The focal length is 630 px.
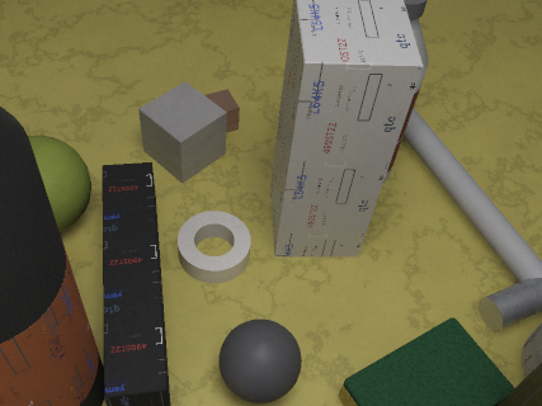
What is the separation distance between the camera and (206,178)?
1.845 feet

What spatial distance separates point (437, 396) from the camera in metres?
0.421

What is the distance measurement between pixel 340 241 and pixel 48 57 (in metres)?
0.364

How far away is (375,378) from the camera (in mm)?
426

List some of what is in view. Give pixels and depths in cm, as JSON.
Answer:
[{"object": "sponge", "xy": [423, 395], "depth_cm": 42.1}, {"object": "block", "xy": [183, 131], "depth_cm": 52.2}, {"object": "hammer", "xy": [499, 237], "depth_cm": 52.0}]

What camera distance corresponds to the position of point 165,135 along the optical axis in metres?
0.526

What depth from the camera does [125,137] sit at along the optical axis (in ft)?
1.919

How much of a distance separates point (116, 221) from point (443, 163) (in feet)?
0.953

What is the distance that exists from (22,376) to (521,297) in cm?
35.7

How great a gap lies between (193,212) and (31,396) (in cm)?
23.2

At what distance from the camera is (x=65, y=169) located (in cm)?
47.1

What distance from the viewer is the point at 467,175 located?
55.5 cm

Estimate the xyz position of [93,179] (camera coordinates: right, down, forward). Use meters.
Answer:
(-0.156, -0.021, 0.551)

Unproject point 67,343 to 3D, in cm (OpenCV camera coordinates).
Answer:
(-11.0, 7.6, 33.5)

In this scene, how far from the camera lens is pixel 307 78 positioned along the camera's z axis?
14.52 inches
